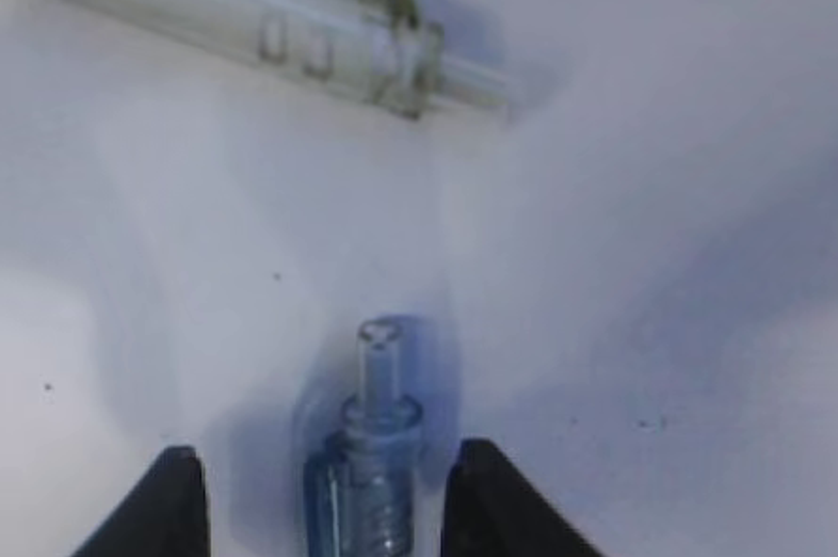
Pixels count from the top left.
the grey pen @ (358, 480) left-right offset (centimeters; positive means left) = -0.5
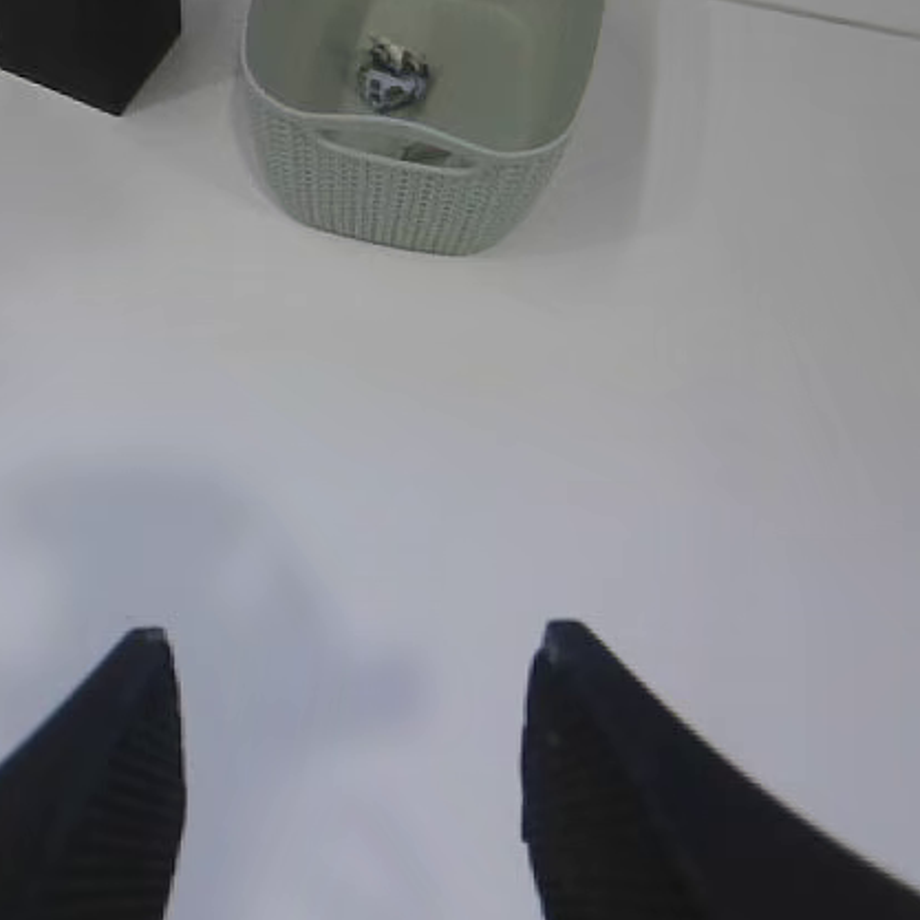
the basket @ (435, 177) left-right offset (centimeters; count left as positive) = -4.4
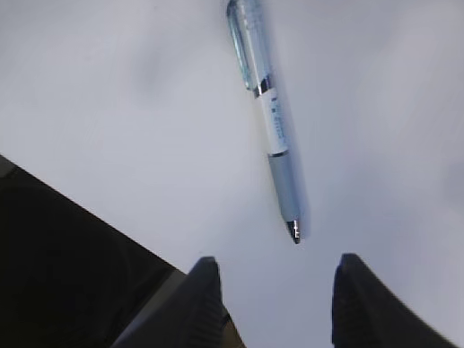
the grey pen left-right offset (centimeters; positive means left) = 1.2
